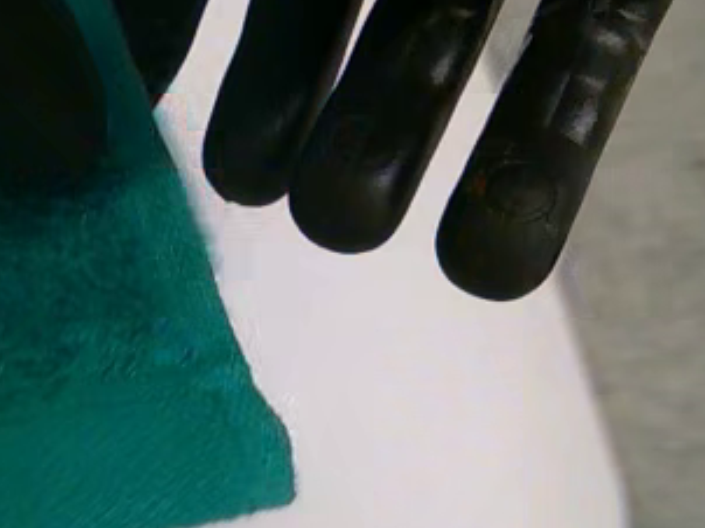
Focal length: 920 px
Input: From the spot at (647, 94), how far is the spot at (503, 38), in centimetres? Just the number.
Output: 9.9
Input: What distance is the spot at (682, 78) from the camera at, in centimetres? Just the number.
Output: 59.8
Input: Find out if the spot at (647, 94) is farther than 120 cm from the camera
Return a boolean.
Output: False
Input: I want to know how far the spot at (496, 424) is from the camera. Measure in centimetres. Just the number.
Output: 51.7
Input: So how far away from us is the spot at (465, 512) in this picture, in centimetres? Just the number.
Output: 45.5
